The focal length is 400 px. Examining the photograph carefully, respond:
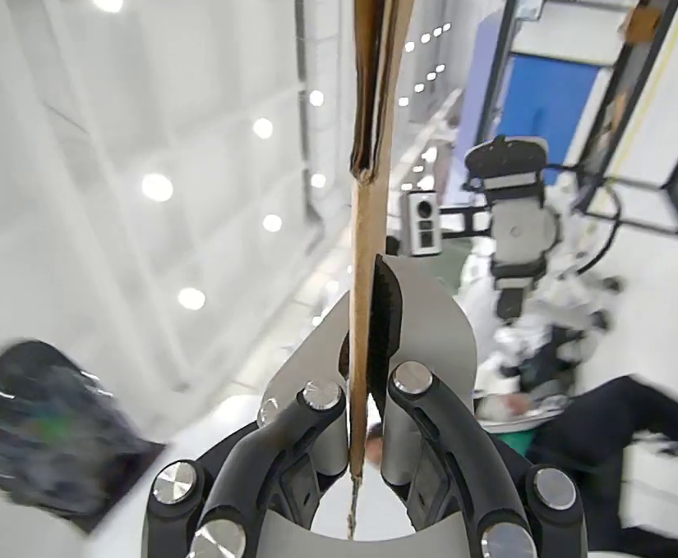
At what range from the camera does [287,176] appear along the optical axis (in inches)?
179.54

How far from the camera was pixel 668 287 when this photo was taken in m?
1.806

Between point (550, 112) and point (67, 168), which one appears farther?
point (550, 112)

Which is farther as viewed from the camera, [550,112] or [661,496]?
[550,112]

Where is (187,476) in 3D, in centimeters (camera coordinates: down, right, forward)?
(3.7, -2.9, 7.6)

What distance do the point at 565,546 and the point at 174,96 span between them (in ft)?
13.143

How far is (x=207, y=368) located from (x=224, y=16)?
344.3 centimetres

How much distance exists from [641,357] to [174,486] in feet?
7.990

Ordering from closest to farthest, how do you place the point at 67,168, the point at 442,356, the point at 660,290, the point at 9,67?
the point at 442,356, the point at 660,290, the point at 9,67, the point at 67,168

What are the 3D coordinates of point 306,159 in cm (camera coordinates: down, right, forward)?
(-140.4, -47.6, 483.2)

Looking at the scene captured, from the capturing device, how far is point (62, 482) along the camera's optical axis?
1.478ft

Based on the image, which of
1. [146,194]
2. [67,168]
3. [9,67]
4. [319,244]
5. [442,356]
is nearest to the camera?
[442,356]

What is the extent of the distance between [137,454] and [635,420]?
122.8 cm

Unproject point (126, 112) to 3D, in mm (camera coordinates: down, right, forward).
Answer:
(-1284, -1682, 3209)

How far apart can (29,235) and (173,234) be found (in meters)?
1.060

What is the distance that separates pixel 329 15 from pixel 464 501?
5.325 m

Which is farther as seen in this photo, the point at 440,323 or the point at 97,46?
the point at 97,46

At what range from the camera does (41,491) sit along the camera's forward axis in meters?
0.445

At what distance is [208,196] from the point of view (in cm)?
392.7

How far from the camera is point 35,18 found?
103.52 inches

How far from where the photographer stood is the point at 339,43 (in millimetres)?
4660

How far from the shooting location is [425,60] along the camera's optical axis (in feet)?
18.660

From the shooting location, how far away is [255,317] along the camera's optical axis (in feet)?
15.387
